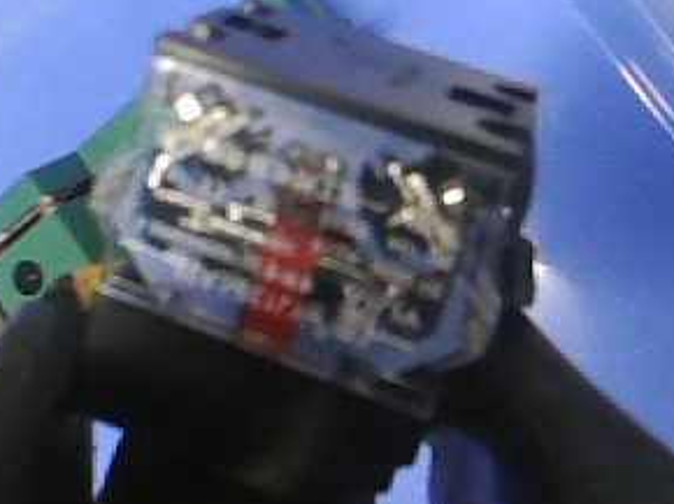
Please give distance of the point at (249, 312) from the point at (568, 442). Give it in mm.
~30 millimetres
Distance of the point at (159, 340) from the lens in mm?
Estimated at 104 millimetres.
200 millimetres: is the point at (212, 407) farther than that from the camera?
no
Camera distance of the point at (568, 442) in mm?
Approximately 88 millimetres.
the depth at the point at (31, 133) in mm?
I'd estimate 320 millimetres.
